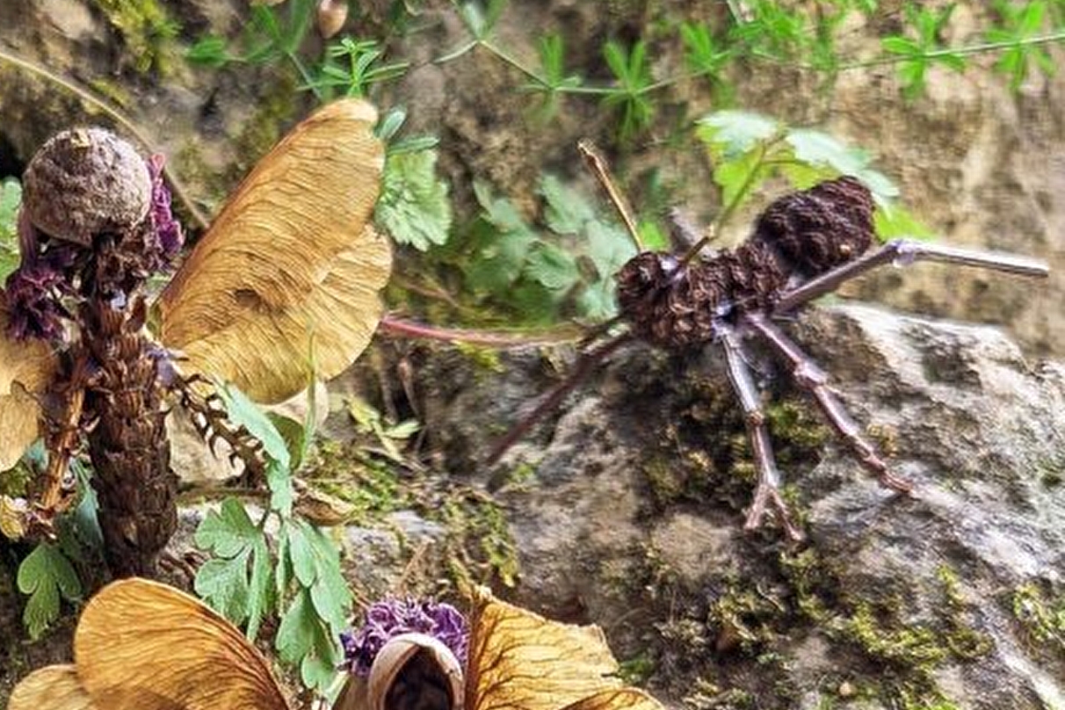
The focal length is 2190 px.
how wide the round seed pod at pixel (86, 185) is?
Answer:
About 0.014 m.
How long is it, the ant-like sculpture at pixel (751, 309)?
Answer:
About 0.093 m.
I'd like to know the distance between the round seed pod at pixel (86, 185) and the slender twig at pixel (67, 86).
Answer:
About 0.080 m.
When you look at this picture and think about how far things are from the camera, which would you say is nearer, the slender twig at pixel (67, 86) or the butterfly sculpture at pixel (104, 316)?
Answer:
The butterfly sculpture.
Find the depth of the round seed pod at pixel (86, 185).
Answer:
About 0.243 m.
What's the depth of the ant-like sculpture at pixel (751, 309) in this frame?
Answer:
About 0.312 m.
